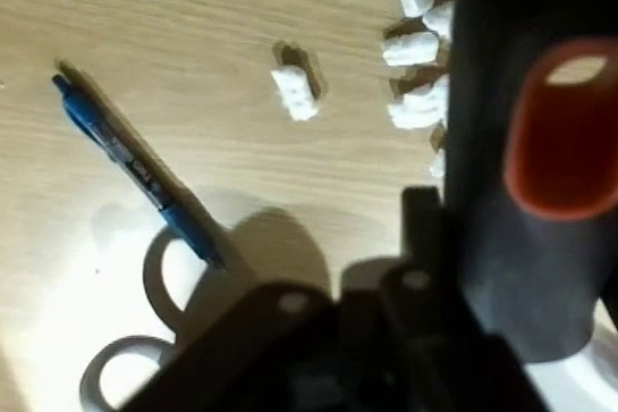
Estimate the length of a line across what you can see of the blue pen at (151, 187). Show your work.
True size: about 13.6 cm
Opposite edges: (54, 76), (221, 267)
Apparent size = sqrt((221 - 54)^2 + (267 - 76)^2) = 254 px
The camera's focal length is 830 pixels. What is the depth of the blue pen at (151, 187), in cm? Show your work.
Distance = focal length * true size / apparent size = 830 * 13.6 / 254 = 44.4 cm
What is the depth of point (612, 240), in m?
0.136
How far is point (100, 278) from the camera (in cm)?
49.3
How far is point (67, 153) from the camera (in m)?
0.445
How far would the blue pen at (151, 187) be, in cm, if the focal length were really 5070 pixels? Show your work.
Distance = focal length * true size / apparent size = 5070 * 13.6 / 254 = 271.5 cm
